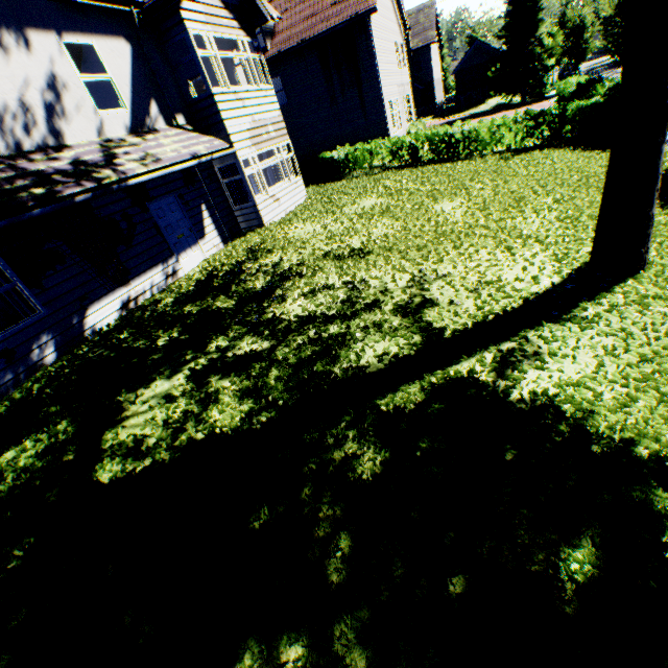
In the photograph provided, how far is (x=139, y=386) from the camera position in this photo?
19.1 ft

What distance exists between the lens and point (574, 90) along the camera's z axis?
20.2 metres

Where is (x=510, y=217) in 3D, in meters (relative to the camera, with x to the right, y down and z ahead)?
(4.86, -3.20, 9.17)

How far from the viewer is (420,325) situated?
5559 millimetres

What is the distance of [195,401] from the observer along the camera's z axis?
511 cm

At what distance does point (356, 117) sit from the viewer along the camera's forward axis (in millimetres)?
21078

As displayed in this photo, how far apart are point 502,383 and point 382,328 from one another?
6.99 ft

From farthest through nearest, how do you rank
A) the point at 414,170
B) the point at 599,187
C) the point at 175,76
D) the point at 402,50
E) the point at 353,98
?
the point at 402,50, the point at 353,98, the point at 414,170, the point at 175,76, the point at 599,187

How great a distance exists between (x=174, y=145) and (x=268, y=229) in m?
3.85

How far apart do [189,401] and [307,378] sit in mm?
1832

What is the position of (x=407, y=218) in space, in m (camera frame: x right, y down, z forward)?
(2.28, -3.57, 10.34)

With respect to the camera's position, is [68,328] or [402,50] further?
[402,50]

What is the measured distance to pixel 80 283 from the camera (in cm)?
805

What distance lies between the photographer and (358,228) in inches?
423

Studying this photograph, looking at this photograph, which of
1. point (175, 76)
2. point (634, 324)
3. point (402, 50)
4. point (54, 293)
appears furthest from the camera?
point (402, 50)

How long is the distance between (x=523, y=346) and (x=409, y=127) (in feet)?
83.8

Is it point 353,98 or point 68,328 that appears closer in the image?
point 68,328

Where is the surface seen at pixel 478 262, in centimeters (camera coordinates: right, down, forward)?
(320, -158, 739)

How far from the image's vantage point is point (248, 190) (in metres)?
12.2

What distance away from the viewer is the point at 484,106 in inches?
1459

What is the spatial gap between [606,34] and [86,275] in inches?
1179

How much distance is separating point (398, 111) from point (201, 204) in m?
18.6

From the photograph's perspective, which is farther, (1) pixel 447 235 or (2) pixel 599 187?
(2) pixel 599 187
